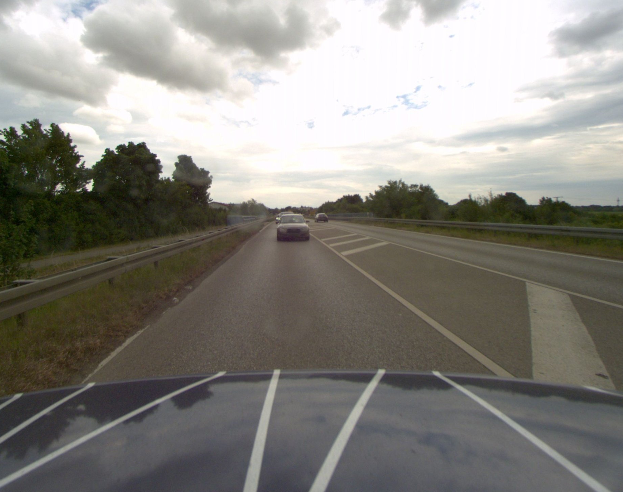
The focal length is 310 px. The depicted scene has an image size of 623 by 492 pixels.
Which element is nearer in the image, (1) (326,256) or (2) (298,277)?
(2) (298,277)

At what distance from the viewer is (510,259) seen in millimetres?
9966

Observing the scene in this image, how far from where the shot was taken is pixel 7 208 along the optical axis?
13.8m

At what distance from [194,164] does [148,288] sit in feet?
88.7

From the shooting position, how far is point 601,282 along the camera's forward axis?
7.16 metres

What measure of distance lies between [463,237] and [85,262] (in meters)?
18.2

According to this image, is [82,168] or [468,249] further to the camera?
[82,168]

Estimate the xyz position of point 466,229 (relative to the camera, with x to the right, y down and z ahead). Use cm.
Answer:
(783, -92, 1695)

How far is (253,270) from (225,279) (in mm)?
1369

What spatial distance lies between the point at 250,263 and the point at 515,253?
8989 mm

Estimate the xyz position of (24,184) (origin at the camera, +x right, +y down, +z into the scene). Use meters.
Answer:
(-15.92, -3.31, 15.19)

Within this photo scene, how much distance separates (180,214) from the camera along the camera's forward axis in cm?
2630

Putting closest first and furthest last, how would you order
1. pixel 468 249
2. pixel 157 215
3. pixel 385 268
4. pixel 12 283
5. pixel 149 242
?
pixel 12 283 < pixel 385 268 < pixel 468 249 < pixel 149 242 < pixel 157 215

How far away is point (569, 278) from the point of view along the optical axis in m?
7.69

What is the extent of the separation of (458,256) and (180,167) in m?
25.5

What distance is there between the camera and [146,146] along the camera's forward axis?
21622mm

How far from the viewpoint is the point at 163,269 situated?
7.59 meters

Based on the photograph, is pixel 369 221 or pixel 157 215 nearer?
pixel 157 215

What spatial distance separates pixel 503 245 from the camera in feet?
44.2

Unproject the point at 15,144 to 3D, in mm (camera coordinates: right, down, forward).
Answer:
(-18106, -6102, 16465)

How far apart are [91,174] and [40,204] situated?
3.96 m

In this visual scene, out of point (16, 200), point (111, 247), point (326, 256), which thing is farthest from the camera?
point (111, 247)

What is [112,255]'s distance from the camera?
14485 mm
